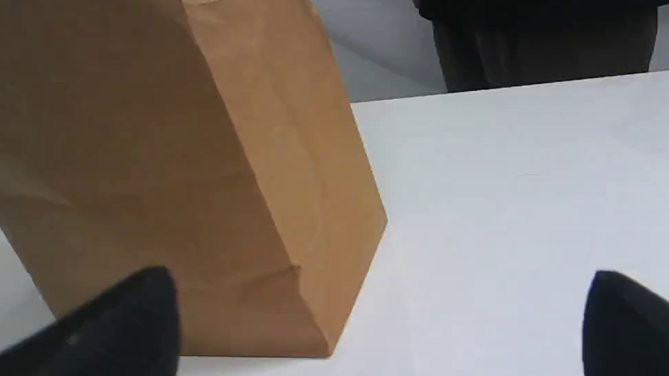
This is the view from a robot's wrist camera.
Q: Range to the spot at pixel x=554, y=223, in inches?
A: About 17.7 in
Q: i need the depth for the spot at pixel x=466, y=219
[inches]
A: About 19.0 in
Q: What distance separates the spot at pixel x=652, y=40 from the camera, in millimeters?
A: About 778 mm
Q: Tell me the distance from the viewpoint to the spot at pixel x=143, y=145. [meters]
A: About 0.335 m
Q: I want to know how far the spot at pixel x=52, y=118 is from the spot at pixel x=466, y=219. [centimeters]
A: About 29.3 cm
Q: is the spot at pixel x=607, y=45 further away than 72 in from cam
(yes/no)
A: No
